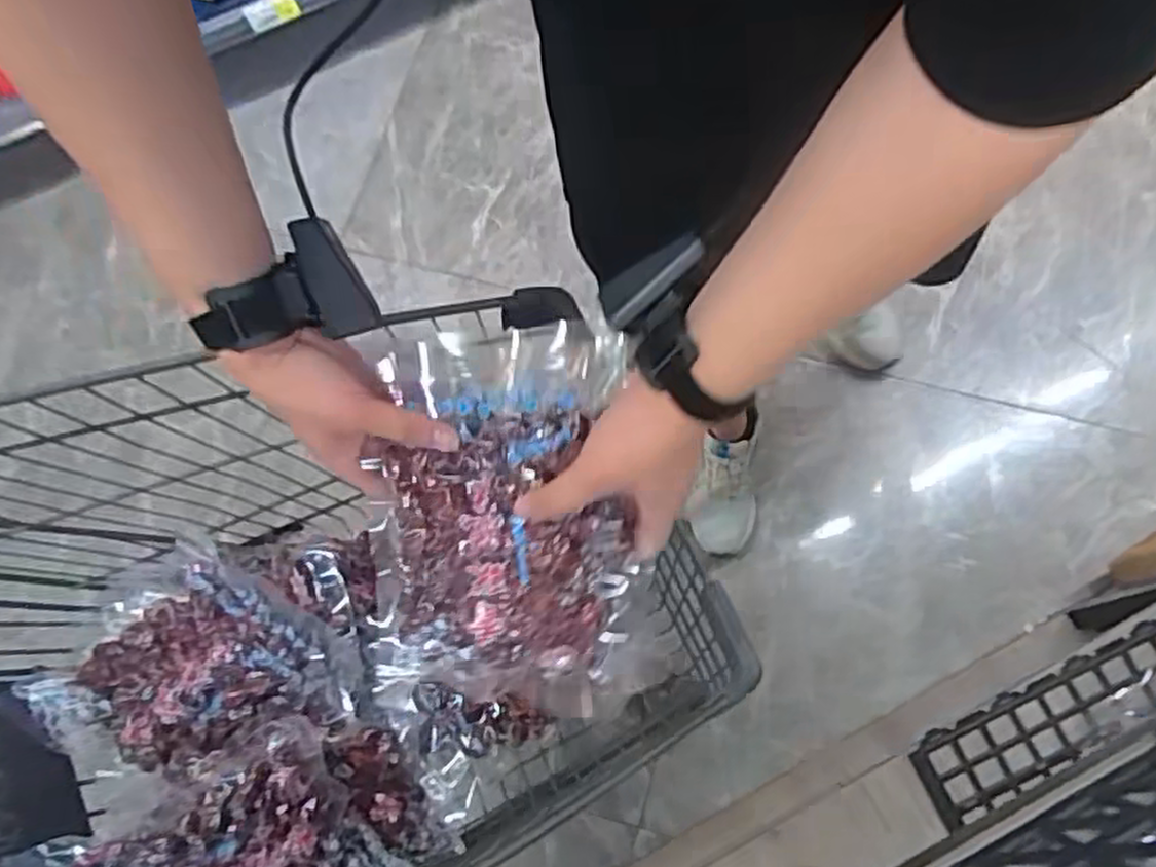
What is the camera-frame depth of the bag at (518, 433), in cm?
50.9
